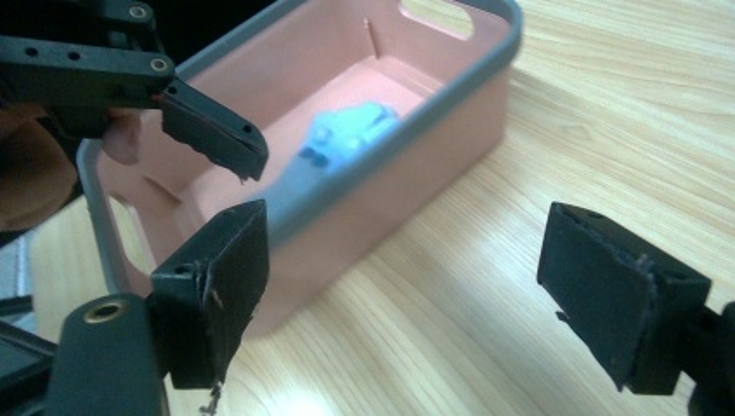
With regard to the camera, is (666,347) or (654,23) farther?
(654,23)

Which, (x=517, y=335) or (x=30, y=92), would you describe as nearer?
(x=30, y=92)

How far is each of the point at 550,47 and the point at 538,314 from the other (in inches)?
8.95

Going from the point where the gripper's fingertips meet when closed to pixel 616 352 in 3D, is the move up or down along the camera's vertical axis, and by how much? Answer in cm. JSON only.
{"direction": "down", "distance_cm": 1.9}

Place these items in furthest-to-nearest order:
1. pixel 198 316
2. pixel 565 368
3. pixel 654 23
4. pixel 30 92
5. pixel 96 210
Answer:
pixel 654 23 → pixel 96 210 → pixel 565 368 → pixel 30 92 → pixel 198 316

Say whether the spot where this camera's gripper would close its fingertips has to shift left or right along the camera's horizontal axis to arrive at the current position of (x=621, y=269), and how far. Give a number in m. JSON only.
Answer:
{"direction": "right", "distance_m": 0.038}

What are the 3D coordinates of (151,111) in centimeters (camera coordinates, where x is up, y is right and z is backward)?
(7.6, -16.9, -29.4)

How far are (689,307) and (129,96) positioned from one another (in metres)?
0.161

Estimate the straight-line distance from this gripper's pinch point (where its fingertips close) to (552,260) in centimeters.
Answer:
4.2

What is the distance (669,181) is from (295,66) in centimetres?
29.3

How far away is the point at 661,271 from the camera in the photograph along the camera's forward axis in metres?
0.062

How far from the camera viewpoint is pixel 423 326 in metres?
0.217

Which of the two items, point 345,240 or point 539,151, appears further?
point 539,151

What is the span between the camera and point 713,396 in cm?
5.9

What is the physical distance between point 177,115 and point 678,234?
25.4 cm

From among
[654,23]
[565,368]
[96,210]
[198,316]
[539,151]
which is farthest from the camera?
[654,23]

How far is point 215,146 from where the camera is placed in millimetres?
138

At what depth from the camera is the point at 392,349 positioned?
0.215 metres

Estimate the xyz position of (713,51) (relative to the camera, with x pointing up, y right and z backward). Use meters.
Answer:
(0.111, 0.245, -0.264)

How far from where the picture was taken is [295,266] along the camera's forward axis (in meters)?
0.208

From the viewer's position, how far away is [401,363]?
210 mm

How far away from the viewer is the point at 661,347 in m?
0.064

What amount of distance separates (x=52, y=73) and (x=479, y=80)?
180 mm

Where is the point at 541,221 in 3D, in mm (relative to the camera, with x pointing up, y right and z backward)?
(-7, 109, -232)

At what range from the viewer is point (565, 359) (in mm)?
189

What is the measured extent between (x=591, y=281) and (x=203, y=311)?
0.076 metres

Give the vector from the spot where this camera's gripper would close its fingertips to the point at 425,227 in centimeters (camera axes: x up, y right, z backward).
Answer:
(-0.4, 3.1, -14.0)
